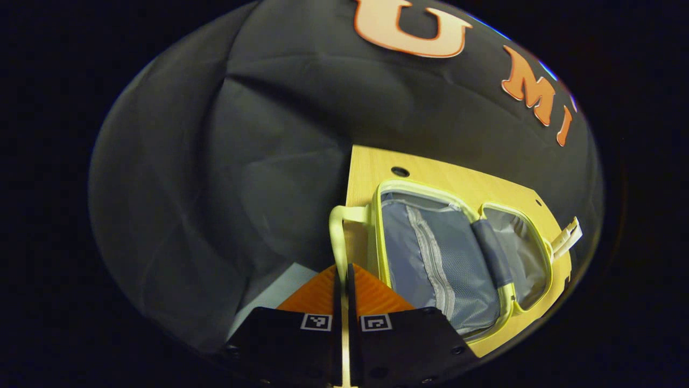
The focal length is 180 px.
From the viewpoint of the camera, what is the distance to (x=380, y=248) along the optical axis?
0.166 m

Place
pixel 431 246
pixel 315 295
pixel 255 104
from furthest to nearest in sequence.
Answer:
pixel 255 104, pixel 431 246, pixel 315 295

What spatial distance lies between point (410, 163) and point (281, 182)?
46.5 cm

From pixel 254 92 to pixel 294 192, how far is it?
1.404 feet

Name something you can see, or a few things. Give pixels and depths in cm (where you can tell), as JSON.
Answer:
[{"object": "pump bottle", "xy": [566, 241]}, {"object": "wooden table", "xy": [431, 174], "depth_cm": 51.7}, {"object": "pale yellow suitcase", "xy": [377, 237], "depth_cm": 17.9}]

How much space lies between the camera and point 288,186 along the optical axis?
2.008ft

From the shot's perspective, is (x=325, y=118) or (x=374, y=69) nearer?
(x=374, y=69)

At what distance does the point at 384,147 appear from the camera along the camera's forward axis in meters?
0.573

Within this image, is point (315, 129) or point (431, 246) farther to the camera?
point (315, 129)

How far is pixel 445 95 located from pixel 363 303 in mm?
566

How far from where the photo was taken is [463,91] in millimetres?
319

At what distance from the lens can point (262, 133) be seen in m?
0.460

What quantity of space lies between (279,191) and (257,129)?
270mm

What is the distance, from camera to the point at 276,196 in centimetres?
61.3

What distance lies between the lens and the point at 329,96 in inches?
16.19

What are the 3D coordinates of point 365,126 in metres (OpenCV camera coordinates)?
(0.069, -0.254, 0.503)

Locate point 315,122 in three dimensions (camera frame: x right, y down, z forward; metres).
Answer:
(-0.090, -0.268, 0.493)

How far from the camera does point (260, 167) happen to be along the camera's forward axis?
52.2 centimetres
